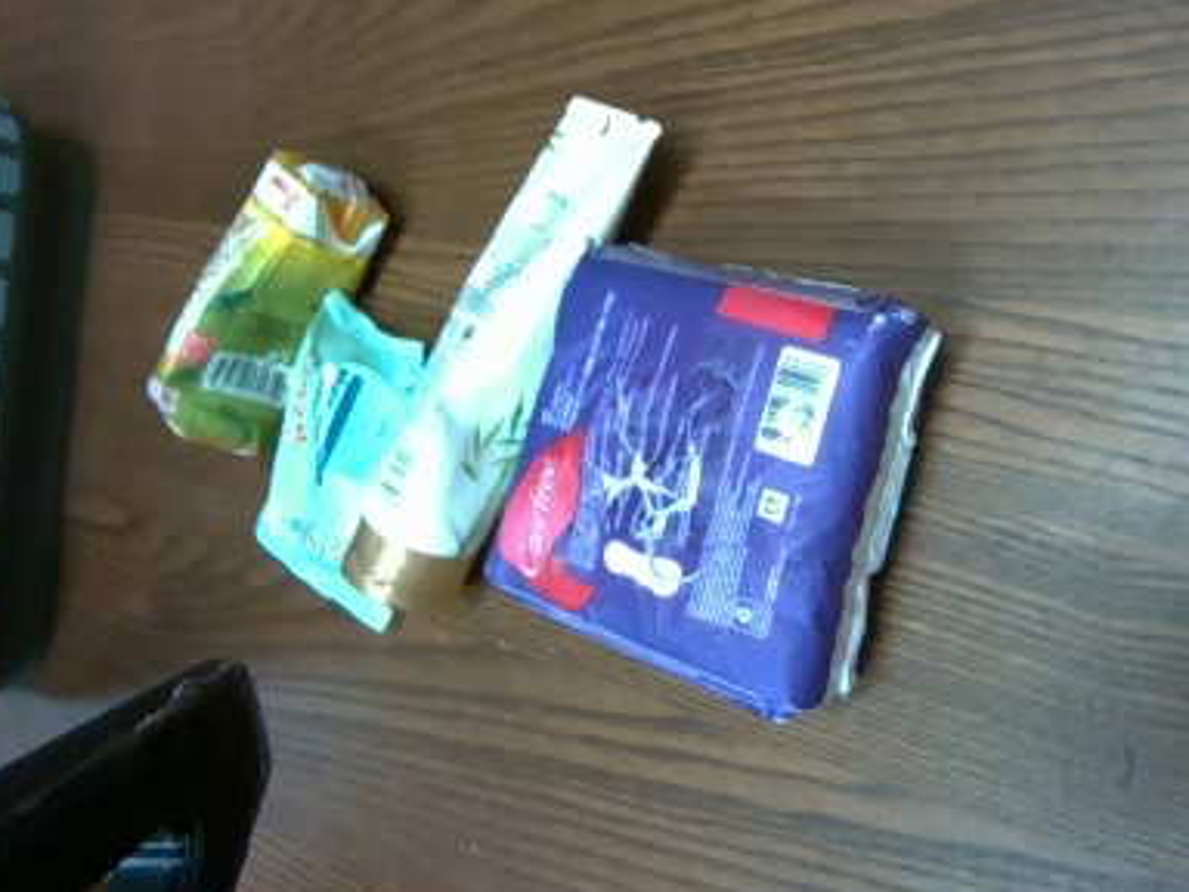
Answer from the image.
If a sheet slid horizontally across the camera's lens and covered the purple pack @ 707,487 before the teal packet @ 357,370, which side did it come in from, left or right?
Right
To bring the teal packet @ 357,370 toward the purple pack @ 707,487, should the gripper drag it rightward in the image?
Yes
